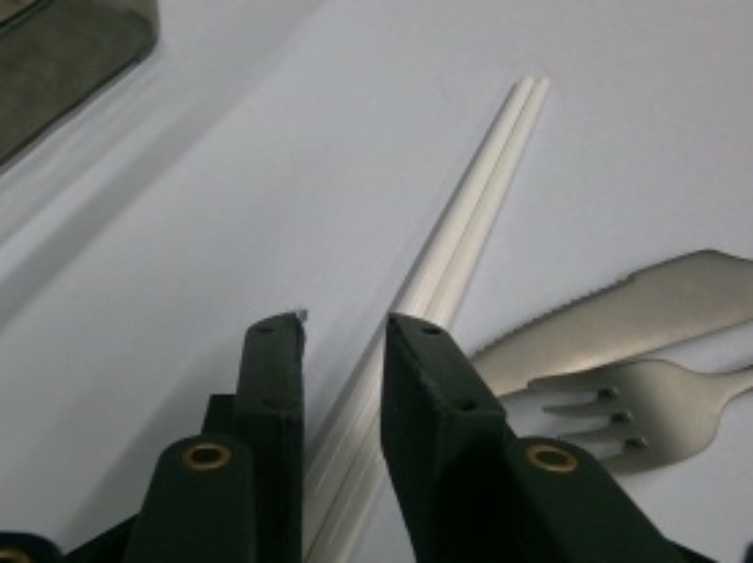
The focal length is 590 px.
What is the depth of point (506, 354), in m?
0.138
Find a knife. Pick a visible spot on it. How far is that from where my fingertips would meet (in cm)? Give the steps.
Where the fingertips would meet: pixel (341, 365), depth: about 11.4 cm
Knife: pixel (691, 295), depth: about 15.1 cm
Ahead = object depth - fingertip depth = 15.1 - 11.4 = 3.7 cm
Right of the fingertips: about 9.4 cm
Down from the fingertips: about -1.6 cm
Total distance = sqrt(ahead^2 + right^2 + down^2) = sqrt(3.7^2 + 9.4^2 + (-1.6)^2) = 10.2 cm
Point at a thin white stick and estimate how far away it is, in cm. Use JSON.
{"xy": [343, 485], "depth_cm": 10.6}
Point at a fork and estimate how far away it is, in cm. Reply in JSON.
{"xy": [661, 401], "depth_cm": 13.6}
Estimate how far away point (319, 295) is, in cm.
14.2
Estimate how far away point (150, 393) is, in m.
0.127
